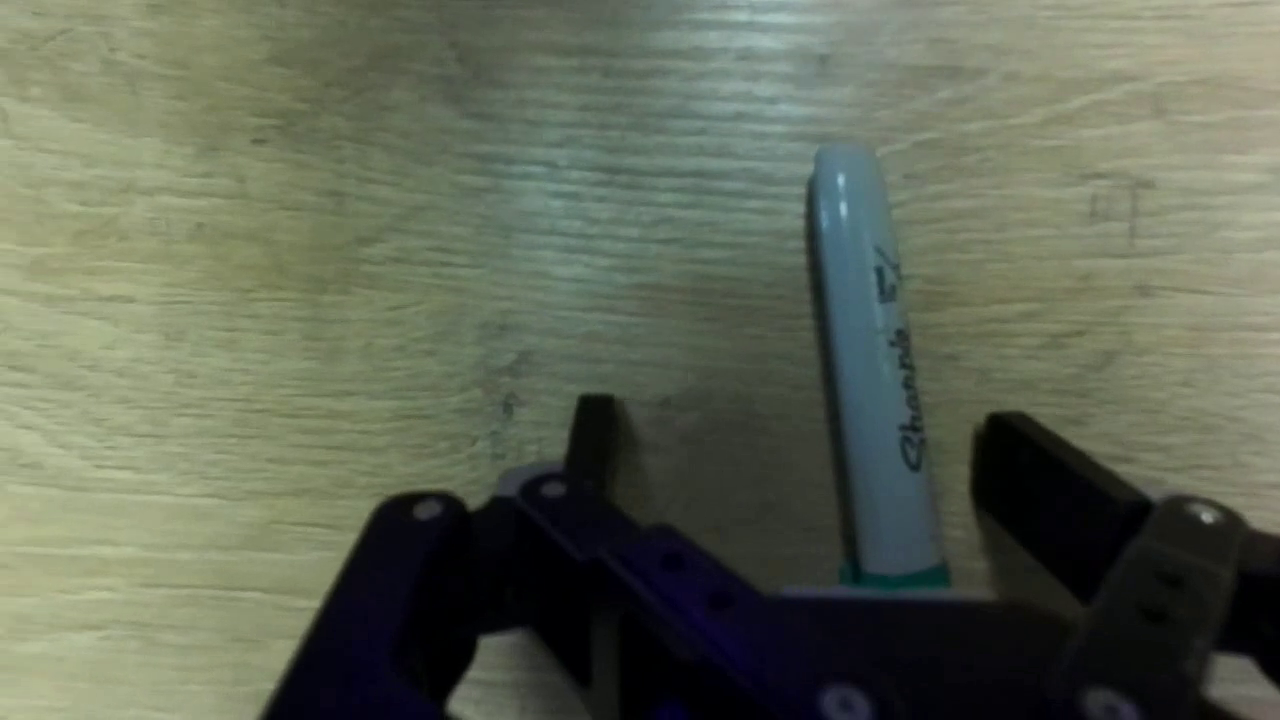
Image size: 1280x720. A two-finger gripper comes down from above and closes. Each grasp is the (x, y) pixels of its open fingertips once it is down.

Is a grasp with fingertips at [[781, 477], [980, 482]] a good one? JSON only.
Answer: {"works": true}

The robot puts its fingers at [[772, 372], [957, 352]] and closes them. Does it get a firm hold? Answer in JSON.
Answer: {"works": true}

